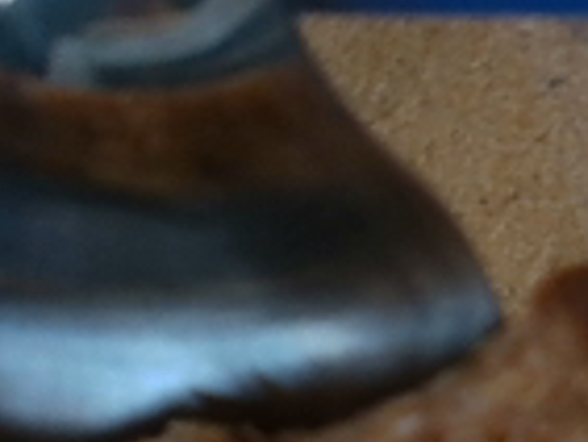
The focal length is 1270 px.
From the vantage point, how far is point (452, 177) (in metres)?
0.251

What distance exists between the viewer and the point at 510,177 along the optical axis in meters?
0.251

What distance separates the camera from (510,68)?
24.4cm

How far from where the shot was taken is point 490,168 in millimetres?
251

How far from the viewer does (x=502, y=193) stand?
0.828ft

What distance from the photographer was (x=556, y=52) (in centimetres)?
24.3

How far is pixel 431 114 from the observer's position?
24.7 centimetres

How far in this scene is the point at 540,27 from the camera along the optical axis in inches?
9.50
